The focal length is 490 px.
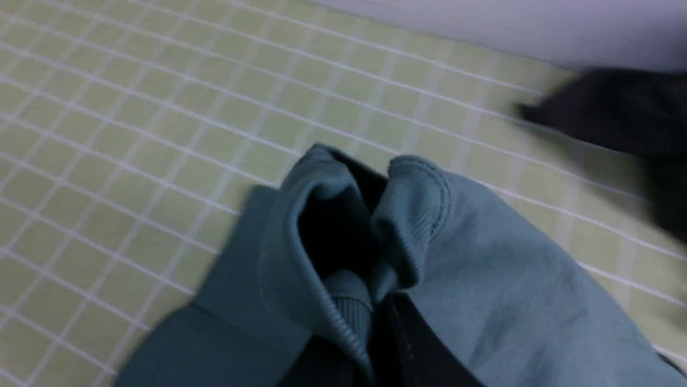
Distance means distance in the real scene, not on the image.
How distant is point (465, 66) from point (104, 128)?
14.48 inches

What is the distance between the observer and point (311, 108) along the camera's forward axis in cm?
48.1

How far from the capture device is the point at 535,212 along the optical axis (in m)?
0.412

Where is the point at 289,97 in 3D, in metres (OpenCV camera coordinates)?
(-0.065, -0.106, 0.491)

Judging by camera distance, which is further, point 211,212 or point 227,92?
point 227,92

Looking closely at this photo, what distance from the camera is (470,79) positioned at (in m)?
0.484

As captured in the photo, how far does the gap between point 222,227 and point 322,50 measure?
0.718 feet

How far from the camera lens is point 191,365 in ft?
1.206

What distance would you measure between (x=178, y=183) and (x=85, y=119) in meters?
0.137

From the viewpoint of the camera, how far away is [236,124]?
481mm

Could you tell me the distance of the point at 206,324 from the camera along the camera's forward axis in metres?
0.382

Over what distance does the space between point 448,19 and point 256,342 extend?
0.342m

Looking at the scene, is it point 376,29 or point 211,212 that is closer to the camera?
point 211,212

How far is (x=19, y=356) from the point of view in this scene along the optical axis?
382 millimetres

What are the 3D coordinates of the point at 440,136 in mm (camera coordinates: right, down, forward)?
(81, -62, 455)

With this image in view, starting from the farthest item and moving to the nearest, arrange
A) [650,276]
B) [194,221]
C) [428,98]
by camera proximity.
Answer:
[428,98], [194,221], [650,276]

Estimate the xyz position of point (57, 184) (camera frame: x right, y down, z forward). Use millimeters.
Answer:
(-279, -17, 461)

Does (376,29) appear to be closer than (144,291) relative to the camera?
No

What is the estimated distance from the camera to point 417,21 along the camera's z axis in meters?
0.494

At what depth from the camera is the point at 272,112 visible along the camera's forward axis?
0.485 metres

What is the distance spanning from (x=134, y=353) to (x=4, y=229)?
18.5 cm

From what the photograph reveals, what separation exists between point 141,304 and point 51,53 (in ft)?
1.091

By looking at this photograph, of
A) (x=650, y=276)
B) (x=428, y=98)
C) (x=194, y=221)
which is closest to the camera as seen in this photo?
(x=650, y=276)
